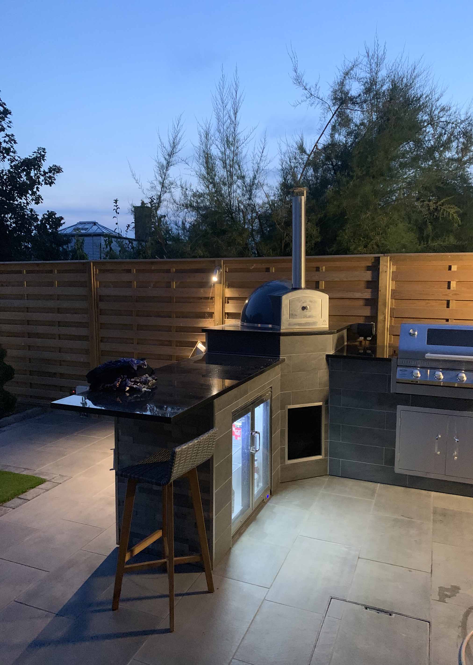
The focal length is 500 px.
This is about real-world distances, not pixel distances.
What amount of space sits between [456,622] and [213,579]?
1365 millimetres

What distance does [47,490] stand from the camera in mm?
4289

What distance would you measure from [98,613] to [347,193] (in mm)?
6997

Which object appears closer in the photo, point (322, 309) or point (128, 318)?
point (322, 309)

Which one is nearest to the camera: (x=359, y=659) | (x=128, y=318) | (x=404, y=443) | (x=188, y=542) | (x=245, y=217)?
(x=359, y=659)

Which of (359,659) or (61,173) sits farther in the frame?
(61,173)

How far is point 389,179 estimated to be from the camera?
814cm

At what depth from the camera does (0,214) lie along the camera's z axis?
12.0 meters

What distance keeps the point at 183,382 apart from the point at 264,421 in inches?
40.1

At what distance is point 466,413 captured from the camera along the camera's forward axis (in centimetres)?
409

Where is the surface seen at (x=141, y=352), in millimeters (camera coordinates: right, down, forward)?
(-1210, 256, 6309)

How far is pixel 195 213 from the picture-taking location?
30.5ft

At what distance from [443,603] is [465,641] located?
1.04 ft

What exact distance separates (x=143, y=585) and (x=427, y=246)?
6849 millimetres

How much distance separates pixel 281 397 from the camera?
4.38 metres

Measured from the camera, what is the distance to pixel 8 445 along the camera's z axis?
5.43 meters

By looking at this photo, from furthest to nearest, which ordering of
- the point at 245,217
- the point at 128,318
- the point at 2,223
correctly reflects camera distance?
the point at 2,223 → the point at 245,217 → the point at 128,318

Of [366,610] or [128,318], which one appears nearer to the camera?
[366,610]

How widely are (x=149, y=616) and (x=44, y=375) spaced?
4.92 meters

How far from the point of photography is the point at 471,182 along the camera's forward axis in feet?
26.3

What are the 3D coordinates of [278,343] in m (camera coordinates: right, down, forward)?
(0.37, 0.09, 4.34)

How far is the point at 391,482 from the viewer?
445cm

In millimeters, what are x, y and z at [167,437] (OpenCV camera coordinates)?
(-437, 669, 3146)
